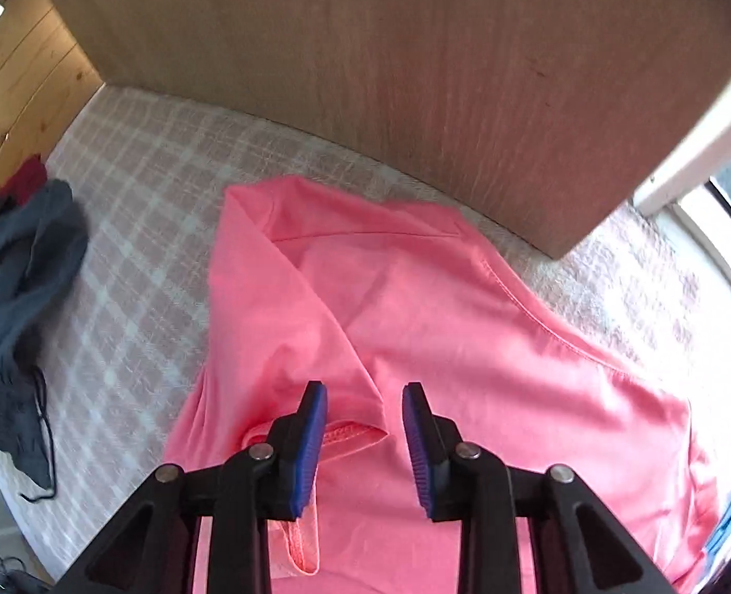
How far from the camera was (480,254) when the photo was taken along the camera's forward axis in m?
0.16

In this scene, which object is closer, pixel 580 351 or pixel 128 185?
pixel 580 351

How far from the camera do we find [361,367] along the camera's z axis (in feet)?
0.49

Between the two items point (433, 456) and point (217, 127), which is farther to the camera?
point (217, 127)

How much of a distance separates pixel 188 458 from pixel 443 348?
15.7 cm

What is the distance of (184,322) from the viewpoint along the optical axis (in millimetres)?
170

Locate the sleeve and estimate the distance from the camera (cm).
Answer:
(310, 335), 15.3 cm

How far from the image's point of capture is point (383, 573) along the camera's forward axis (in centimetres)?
12.5

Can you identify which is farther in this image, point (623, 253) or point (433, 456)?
point (623, 253)

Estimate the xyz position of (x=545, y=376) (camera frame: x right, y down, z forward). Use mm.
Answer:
(92, 40, 141)

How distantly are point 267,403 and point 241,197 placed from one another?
12.1 cm

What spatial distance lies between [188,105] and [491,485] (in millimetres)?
325

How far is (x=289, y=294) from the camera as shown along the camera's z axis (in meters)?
0.16

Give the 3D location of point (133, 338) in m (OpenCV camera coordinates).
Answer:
(-0.156, 0.026, 0.173)

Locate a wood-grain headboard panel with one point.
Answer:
[414,90]

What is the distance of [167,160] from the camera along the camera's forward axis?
20.3cm

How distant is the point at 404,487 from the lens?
13.9 cm

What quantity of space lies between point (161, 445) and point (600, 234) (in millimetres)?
298

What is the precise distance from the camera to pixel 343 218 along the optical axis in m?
0.17
